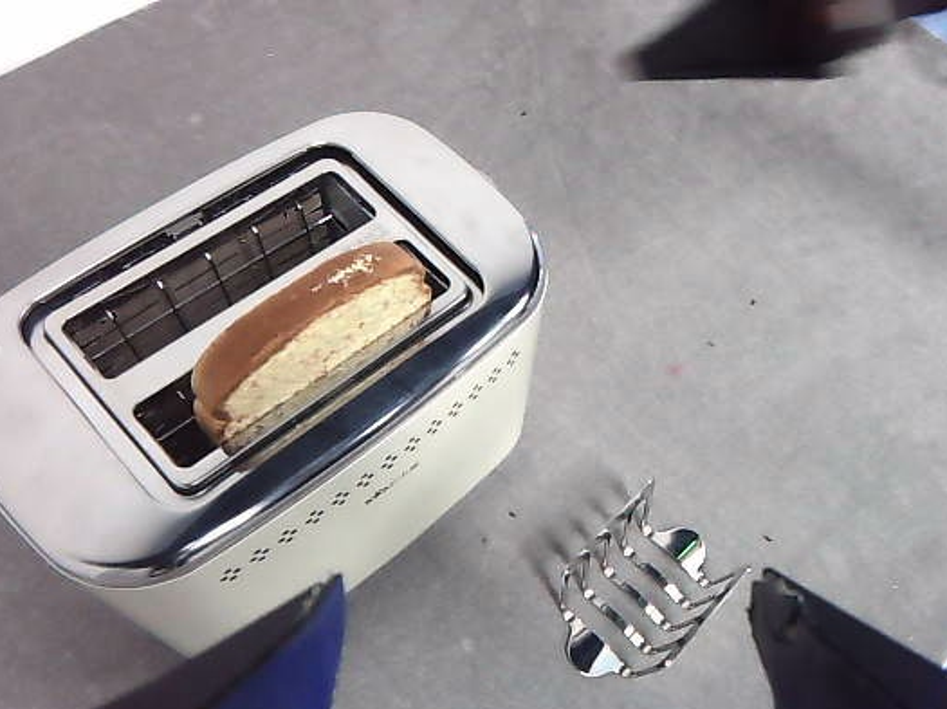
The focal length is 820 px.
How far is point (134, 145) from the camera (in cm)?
61.3
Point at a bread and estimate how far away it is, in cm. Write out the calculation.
Location: (311, 334)
Edge pixels: (195, 412), (419, 263)
Size in pixels = √((419 − 195)² + (412 − 263)²) = 269 px
True size ≈ 10.5 cm
Distance from the camera = focal length × true size / size in pixels = 820 × 10.5 / 269 = 32.0 cm
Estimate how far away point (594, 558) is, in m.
0.51
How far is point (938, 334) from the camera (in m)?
0.62
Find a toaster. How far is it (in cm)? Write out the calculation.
Location: (190, 536)
Edge pixels: (19, 530), (533, 236)
Size in pixels = √((533 − 19)² + (530 − 236)²) = 592 px
True size ≈ 24.8 cm
Distance from the camera = focal length × true size / size in pixels = 820 × 24.8 / 592 = 34.4 cm
